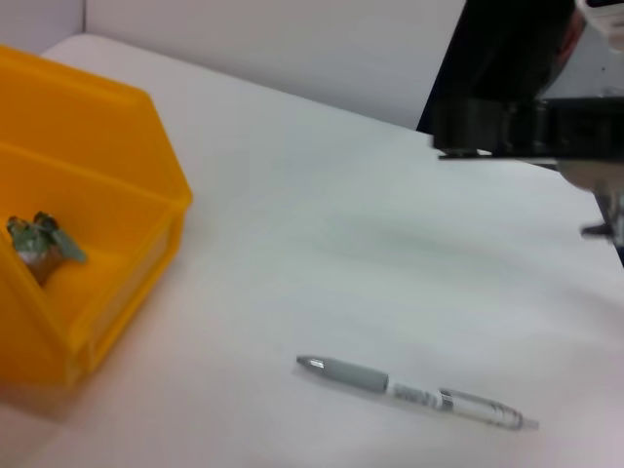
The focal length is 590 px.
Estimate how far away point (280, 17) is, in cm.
64.8
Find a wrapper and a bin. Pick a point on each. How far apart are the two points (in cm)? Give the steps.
Wrapper: at (39, 245), depth ≈ 36.5 cm
Bin: at (147, 195), depth ≈ 36.8 cm
Gap across the image ≈ 7.1 cm
Depth gap = 36.8 - 36.5 = 0.3 cm
Total distance = √(gap across the image² + depth gap²) = √(7.1² + 0.3²) = 7.1 cm
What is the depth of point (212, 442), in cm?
31.3
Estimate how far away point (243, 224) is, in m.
0.47
